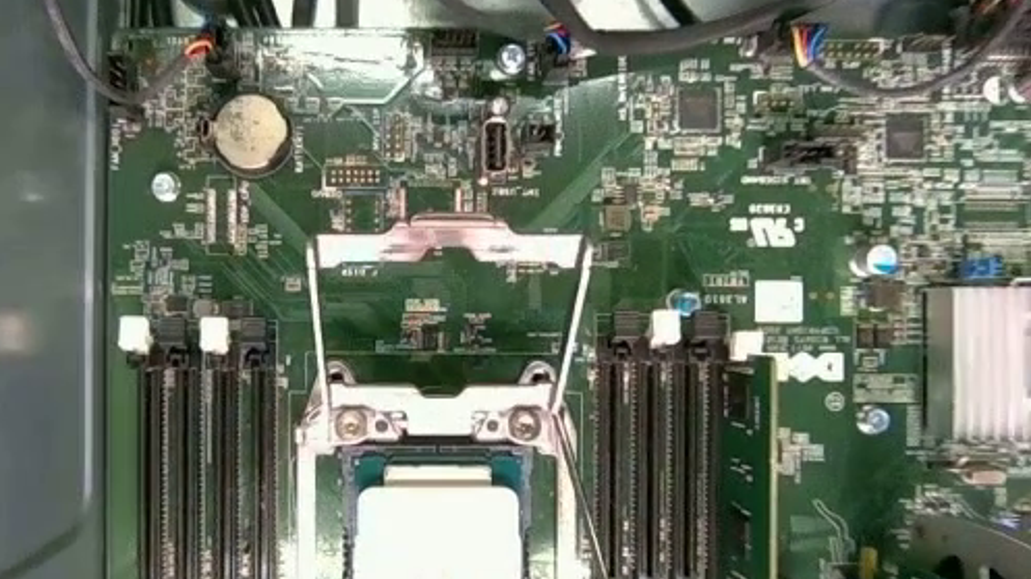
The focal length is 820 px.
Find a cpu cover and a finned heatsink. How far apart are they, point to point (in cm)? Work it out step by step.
Cpu cover: pixel (453, 227), depth: about 22.4 cm
Finned heatsink: pixel (1000, 353), depth: about 21.6 cm
Gap across the image: about 15.0 cm
Depth gap = 22.4 - 21.6 = 0.8 cm
Total distance = sqrt(gap across the image^2 + depth gap^2) = sqrt(15.0^2 + 0.8^2) = 15.0 cm
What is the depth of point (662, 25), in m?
0.240
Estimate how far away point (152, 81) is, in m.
0.225
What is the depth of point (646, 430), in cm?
22.2
